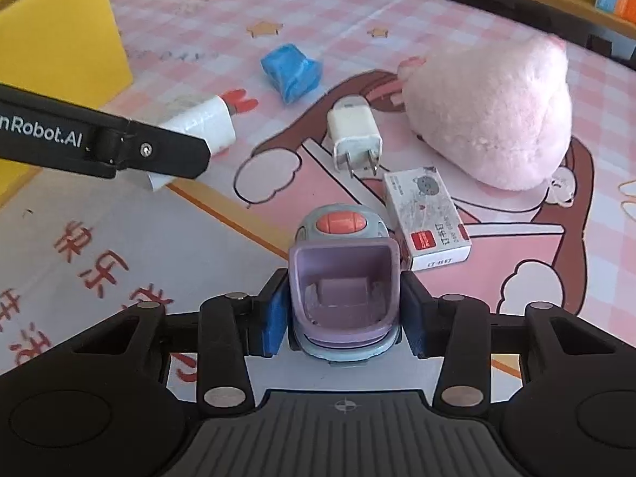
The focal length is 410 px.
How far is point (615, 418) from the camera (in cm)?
4.2
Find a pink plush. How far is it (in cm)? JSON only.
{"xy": [503, 116], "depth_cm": 17.9}
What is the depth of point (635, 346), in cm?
14.8
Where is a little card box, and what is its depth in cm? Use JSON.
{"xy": [427, 221], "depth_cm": 18.9}
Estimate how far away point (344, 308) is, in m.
0.120
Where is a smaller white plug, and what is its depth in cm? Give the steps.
Location: (352, 132)
Endpoints: (331, 141), (379, 132)
Size in the image = √((379 - 331)² + (141 - 132)²) = 49 px
Actual size ≈ 2.7 cm
Distance = focal length × actual size / size in the image = 410 × 2.7 / 49 = 22.6 cm
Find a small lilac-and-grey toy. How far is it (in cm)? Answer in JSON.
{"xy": [339, 294], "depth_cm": 12.3}
